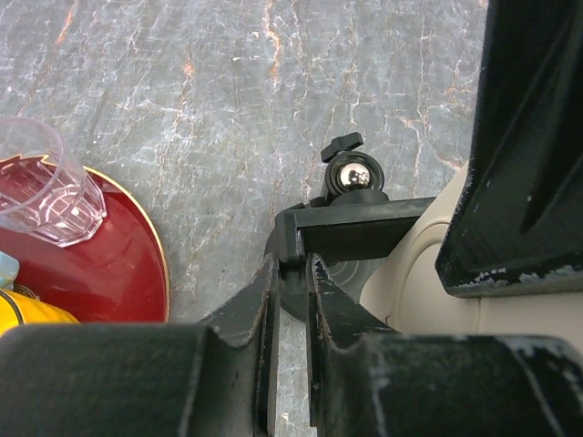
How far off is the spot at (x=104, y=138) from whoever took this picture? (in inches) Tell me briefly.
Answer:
The spot at (x=104, y=138) appears at a camera distance of 14.8 in.
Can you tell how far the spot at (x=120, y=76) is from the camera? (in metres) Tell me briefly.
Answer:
Relative to the camera, the spot at (x=120, y=76) sits at a depth of 0.411 m.
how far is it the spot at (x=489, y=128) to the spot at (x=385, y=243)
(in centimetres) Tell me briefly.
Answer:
The distance of the spot at (x=489, y=128) from the spot at (x=385, y=243) is about 7.9 cm.
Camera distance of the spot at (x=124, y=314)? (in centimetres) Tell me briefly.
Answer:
Relative to the camera, the spot at (x=124, y=314) sits at a depth of 30.2 cm.
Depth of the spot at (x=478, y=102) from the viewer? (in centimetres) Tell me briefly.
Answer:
From the viewpoint of this photo, the spot at (x=478, y=102) is 7.6 cm away.
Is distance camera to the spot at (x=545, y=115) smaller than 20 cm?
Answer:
Yep
